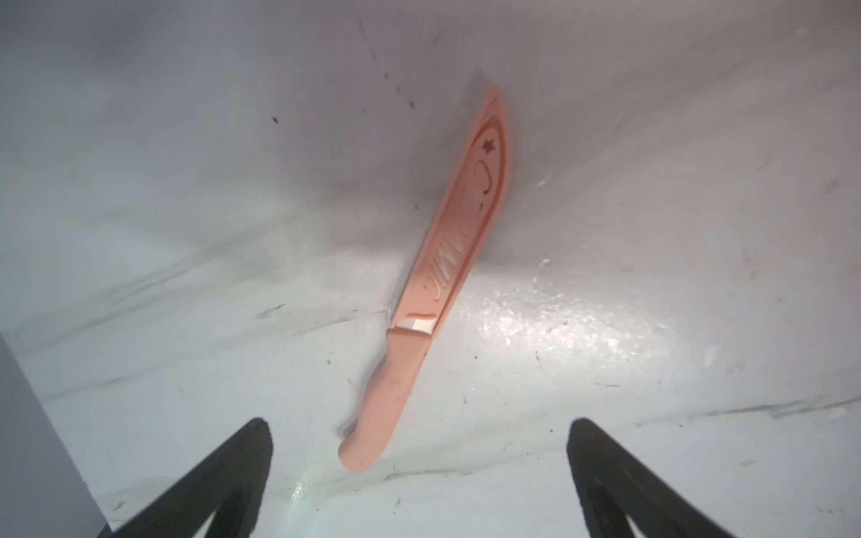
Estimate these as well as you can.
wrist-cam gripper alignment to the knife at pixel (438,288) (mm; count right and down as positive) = (6, -29)
